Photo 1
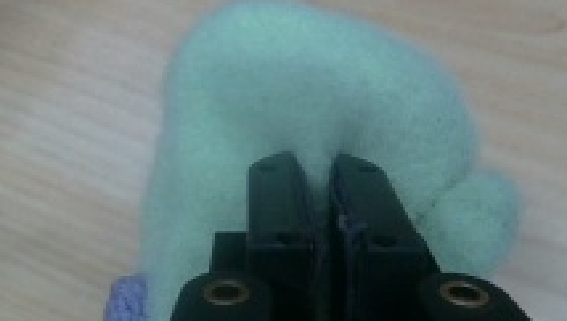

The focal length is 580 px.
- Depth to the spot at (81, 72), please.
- 9.0 inches
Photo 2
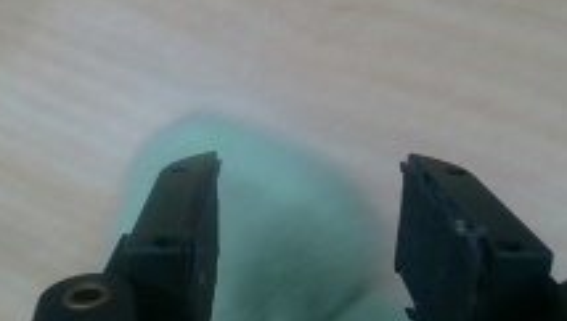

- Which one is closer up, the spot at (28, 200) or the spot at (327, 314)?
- The spot at (327, 314)
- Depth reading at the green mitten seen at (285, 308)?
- 5.4 inches
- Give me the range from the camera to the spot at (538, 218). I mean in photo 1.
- 7.8 inches
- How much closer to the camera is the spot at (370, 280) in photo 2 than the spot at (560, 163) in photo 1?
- 2.3 inches
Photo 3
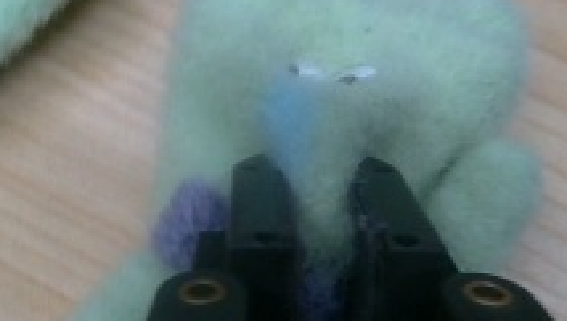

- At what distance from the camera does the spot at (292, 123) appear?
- 3.6 inches
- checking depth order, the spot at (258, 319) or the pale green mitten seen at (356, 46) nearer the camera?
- The spot at (258, 319)
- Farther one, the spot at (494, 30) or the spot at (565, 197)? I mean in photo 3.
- The spot at (565, 197)
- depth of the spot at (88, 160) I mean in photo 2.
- 6.8 inches
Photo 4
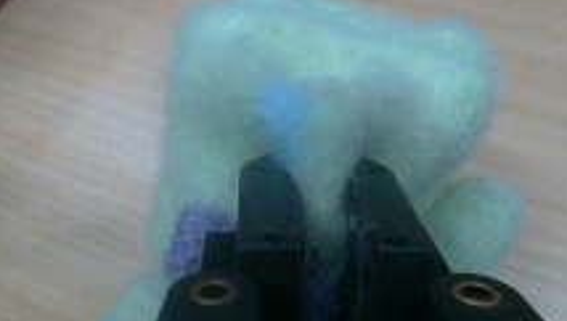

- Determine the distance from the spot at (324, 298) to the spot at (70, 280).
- 4.8 inches
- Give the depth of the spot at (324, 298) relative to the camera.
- 3.5 inches
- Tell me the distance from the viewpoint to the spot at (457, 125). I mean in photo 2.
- 7.0 inches
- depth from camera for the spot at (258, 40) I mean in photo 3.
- 3.8 inches
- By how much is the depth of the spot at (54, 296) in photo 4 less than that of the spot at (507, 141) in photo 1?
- 1.3 inches
